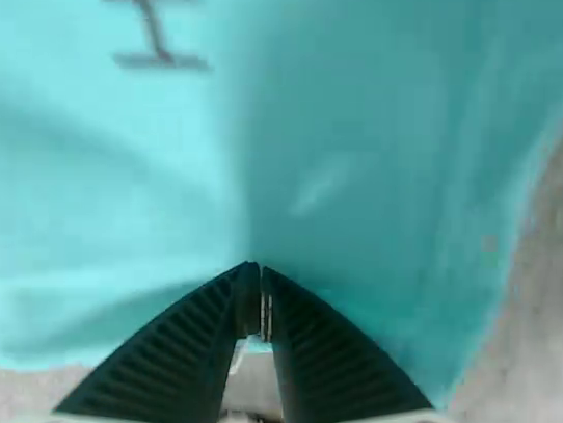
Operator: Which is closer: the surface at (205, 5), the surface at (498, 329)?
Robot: the surface at (205, 5)
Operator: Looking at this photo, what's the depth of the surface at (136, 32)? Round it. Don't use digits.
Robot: ten centimetres
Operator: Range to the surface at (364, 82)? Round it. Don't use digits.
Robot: ten centimetres
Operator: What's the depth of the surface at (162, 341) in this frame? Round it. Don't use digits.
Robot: ten centimetres
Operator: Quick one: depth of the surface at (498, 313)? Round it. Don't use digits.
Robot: seventeen centimetres
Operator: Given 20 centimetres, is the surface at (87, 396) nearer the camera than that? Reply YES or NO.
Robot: YES
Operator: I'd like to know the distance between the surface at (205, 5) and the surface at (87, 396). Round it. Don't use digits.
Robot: eight centimetres
